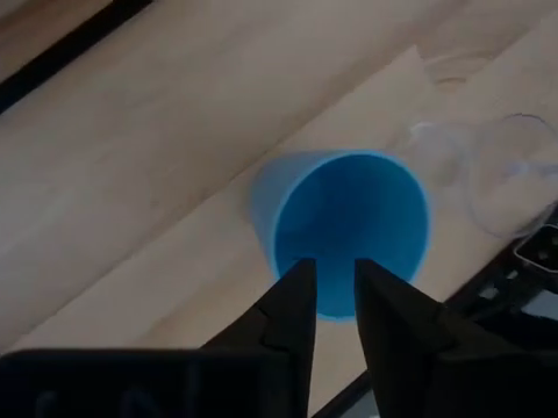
Question: Compare the depth of the spot at pixel (30, 136) and the spot at pixel (217, 328); which is closer to the camera?
1. the spot at pixel (217, 328)
2. the spot at pixel (30, 136)
Answer: 2. the spot at pixel (30, 136)

Question: Compare the depth of the spot at pixel (294, 324) and the spot at pixel (36, 310); which is closer to the camera?
1. the spot at pixel (294, 324)
2. the spot at pixel (36, 310)
Answer: 1. the spot at pixel (294, 324)

Question: Compare the depth of the spot at pixel (249, 175) and the spot at pixel (477, 167); which is closer to the camera?
1. the spot at pixel (249, 175)
2. the spot at pixel (477, 167)
Answer: 1. the spot at pixel (249, 175)

Question: What's the depth of the spot at pixel (262, 81) in this frame?
1. 23.8 centimeters
2. 50.5 centimeters
Answer: 1. 23.8 centimeters

Question: Please give distance of the spot at pixel (30, 136) from the spot at pixel (217, 328).
1. 28.1 centimeters
2. 9.7 centimeters
3. 16.5 centimeters
4. 5.7 centimeters
Answer: 3. 16.5 centimeters

